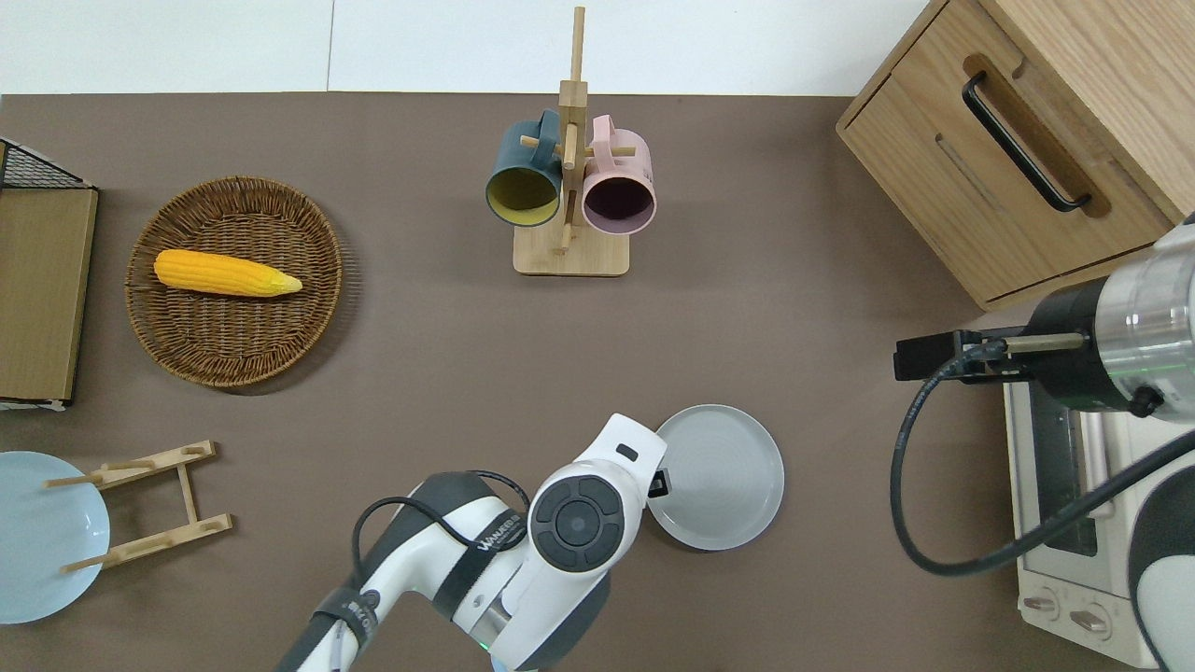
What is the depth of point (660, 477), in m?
0.71
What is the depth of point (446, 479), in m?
0.54
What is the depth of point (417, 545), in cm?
49.8
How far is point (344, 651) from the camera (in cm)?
43.0
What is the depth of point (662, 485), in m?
0.71
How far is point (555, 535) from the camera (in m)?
0.47
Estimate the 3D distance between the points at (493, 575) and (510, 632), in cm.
4.3
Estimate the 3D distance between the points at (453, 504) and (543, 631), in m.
0.12
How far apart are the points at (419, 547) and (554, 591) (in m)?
0.11
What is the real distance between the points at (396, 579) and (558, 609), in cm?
12.3
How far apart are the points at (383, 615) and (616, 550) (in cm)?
17.7
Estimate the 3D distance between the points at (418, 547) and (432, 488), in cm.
4.7
